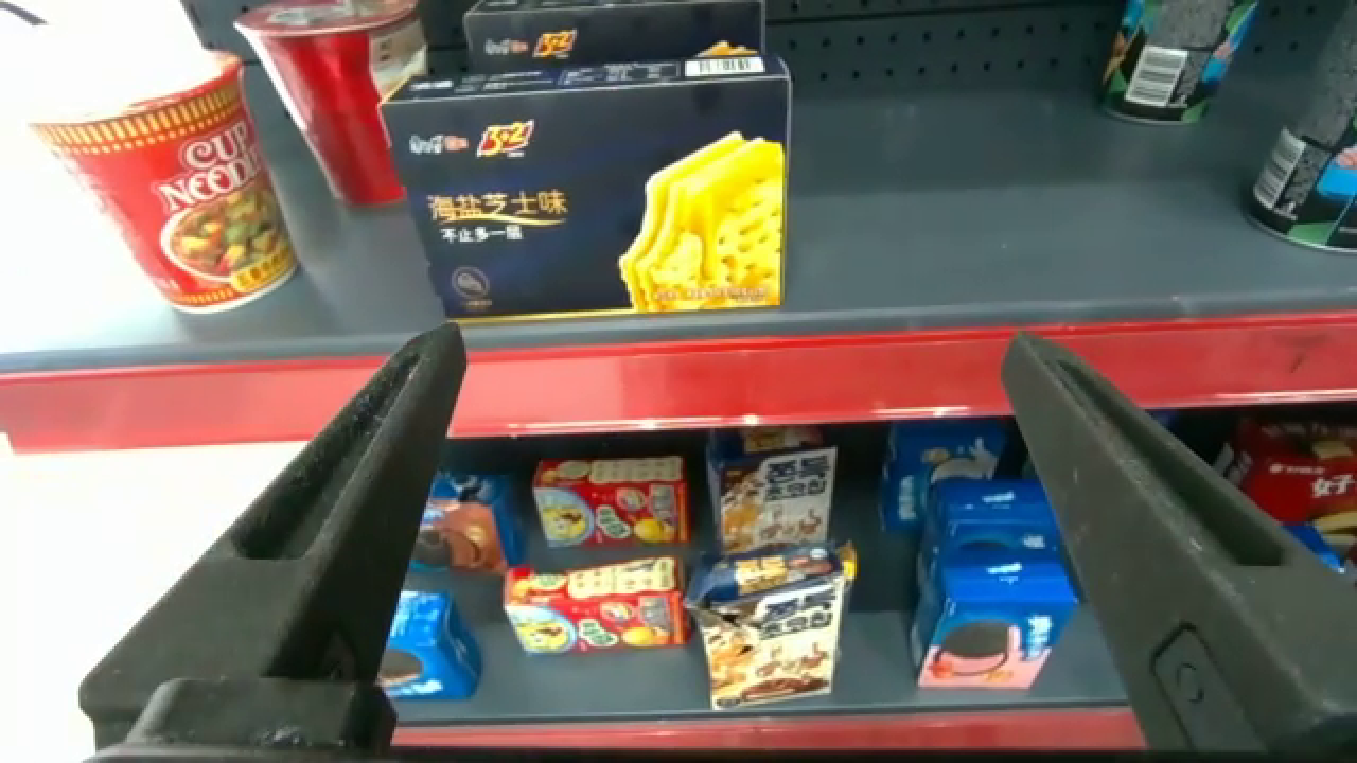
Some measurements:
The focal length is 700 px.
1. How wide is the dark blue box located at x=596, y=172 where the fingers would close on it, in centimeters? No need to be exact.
10 centimeters
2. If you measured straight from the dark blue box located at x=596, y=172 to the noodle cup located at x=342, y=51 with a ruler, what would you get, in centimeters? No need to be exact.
18 centimeters
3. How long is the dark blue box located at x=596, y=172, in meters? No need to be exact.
0.15 meters
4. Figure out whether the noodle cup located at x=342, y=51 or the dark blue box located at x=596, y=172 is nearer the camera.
The dark blue box
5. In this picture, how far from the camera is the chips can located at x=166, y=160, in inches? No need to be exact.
12 inches
